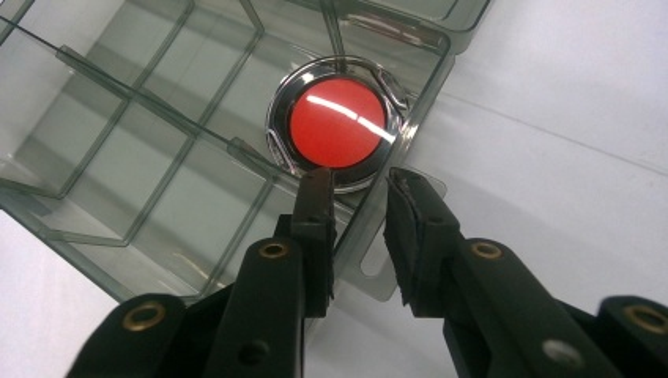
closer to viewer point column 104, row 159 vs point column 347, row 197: point column 347, row 197
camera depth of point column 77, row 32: 200 mm
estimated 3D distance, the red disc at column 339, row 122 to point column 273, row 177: 38 mm
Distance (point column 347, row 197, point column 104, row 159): 130 mm
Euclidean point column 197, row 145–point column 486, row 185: 131 mm
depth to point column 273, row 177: 152 mm
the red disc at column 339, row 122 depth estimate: 142 mm
